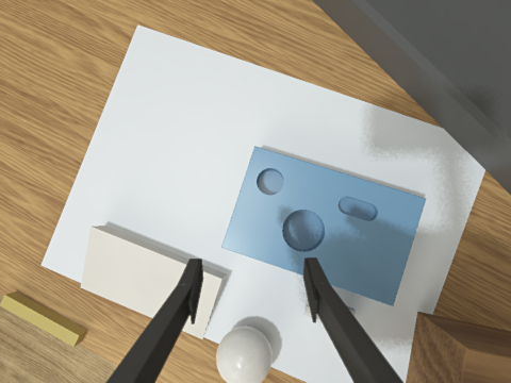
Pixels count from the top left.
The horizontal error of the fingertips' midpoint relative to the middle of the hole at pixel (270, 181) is 4.8 cm.
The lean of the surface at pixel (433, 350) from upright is 0°.
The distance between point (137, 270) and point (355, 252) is 17.5 cm.
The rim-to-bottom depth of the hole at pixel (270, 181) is 1.6 cm.
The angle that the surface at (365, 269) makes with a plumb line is 90°.
